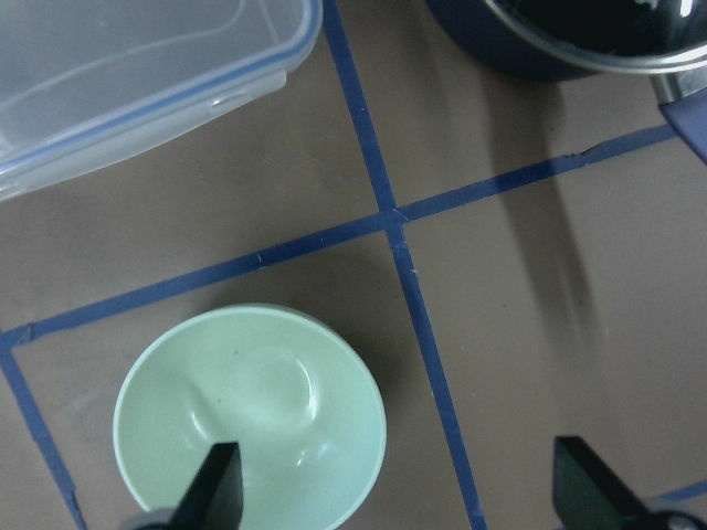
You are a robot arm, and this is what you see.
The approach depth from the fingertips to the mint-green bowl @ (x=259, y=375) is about 0.140 m.
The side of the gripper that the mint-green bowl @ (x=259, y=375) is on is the left.
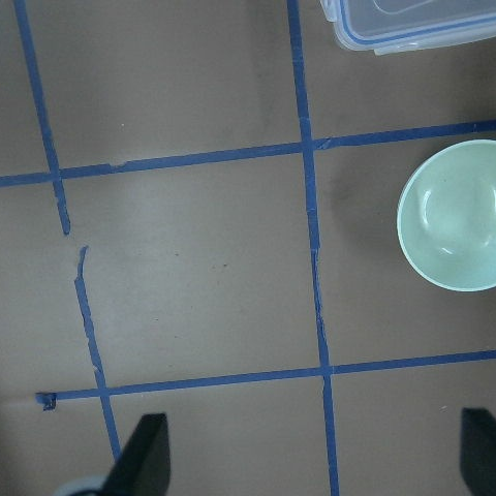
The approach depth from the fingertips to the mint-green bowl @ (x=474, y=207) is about 0.316 m.
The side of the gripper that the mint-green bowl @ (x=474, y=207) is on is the right.
